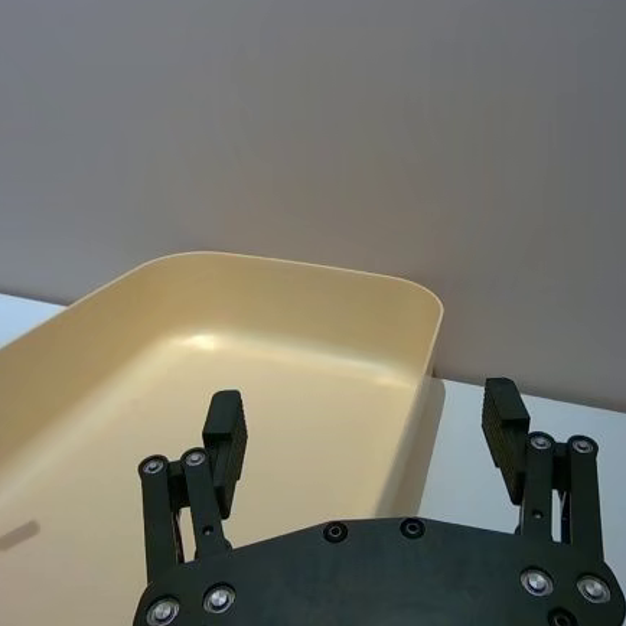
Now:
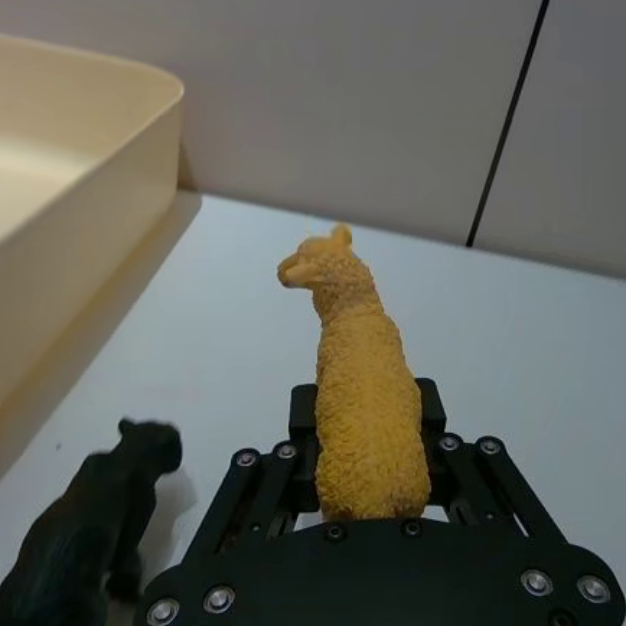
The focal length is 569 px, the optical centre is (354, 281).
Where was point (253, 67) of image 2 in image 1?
[494, 276]
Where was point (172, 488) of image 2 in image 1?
out of view
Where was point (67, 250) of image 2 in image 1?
[396, 470]
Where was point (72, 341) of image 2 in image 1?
hidden
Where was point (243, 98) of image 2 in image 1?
[483, 301]
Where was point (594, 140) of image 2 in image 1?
out of view
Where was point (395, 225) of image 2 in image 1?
[625, 406]
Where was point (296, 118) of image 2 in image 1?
[531, 316]
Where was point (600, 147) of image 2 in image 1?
out of view
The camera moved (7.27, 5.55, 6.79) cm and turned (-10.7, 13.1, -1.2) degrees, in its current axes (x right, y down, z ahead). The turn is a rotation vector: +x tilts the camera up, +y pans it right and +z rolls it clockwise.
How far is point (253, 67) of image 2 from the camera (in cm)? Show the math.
Same point in image 1: (494, 276)
Lens distortion: small
With the camera's turn undone = (494, 276) rotated by (10.7, -13.1, 1.2) degrees = (363, 171)
Parallax in x = 363 - 253 = 110 px
Pixels from centre = 363 - 354 = 9 px
Depth = (focal length × move right - pixels from centre × move ahead) / parallax = (569 × 7.27 - 9 × 6.79) / 110 = (4136.63 - 61.11) / 110 = 4075.52 / 110 = 37.1 cm
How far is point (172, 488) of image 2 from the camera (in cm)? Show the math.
Same point in image 1: out of view, so can't triangulate
Depth ≈ 21.8 cm
